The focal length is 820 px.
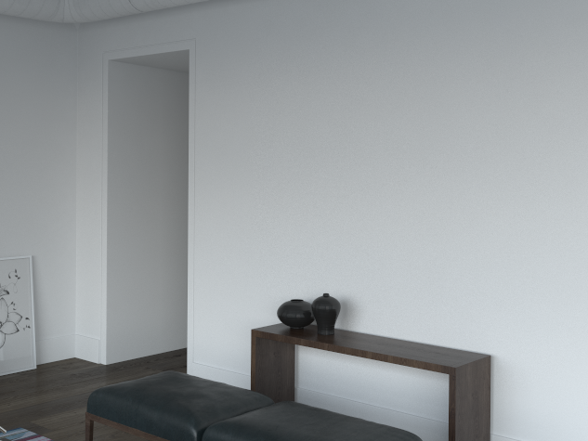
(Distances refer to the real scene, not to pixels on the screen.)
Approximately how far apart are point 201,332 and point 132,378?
75 centimetres

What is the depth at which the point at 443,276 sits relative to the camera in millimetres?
4632

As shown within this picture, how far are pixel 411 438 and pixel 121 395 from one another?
1.46m

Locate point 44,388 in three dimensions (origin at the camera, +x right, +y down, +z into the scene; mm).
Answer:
(-1788, 1201, 5884)

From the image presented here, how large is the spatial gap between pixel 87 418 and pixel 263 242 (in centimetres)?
171

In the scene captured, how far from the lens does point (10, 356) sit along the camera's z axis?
6.28 meters

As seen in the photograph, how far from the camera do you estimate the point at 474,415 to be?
4.30m

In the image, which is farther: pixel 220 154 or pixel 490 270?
pixel 220 154

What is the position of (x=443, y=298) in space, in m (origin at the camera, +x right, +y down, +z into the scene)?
(0.82, 0.43, 4.64)

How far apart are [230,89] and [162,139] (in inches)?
59.9

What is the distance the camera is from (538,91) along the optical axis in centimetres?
423

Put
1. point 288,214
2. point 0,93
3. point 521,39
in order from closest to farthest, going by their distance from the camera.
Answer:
point 521,39 → point 288,214 → point 0,93

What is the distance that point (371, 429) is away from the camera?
3.63 metres

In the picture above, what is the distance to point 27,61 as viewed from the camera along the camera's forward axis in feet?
20.8

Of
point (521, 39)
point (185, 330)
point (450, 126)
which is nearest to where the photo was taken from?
point (521, 39)

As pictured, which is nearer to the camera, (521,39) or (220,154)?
(521,39)

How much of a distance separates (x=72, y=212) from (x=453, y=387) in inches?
149

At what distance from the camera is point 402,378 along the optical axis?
4.83 m

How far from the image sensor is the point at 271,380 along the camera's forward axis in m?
5.11

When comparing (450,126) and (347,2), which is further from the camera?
(347,2)

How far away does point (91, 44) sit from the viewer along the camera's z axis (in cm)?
657

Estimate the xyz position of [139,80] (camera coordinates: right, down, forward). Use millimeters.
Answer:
(-1277, -1161, 6716)

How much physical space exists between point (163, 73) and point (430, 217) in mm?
3168
